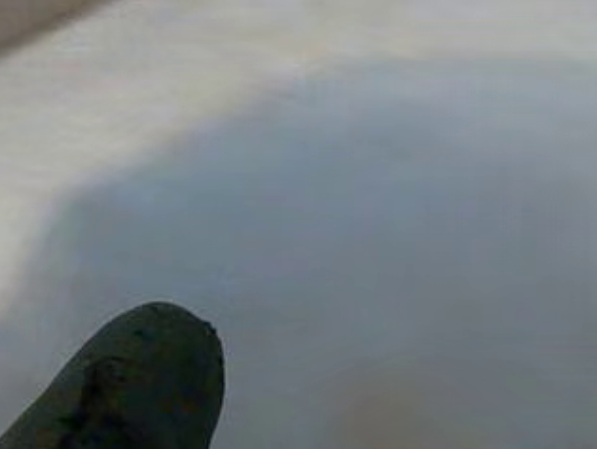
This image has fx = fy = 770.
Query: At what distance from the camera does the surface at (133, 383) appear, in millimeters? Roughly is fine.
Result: 80 mm
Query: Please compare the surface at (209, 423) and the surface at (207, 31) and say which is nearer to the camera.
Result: The surface at (209, 423)
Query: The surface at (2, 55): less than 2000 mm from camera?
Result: Yes
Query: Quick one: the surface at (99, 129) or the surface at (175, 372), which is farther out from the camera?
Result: The surface at (99, 129)
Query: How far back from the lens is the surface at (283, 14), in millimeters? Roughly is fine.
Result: 857 mm
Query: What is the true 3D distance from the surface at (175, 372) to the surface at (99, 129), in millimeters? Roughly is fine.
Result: 578 mm
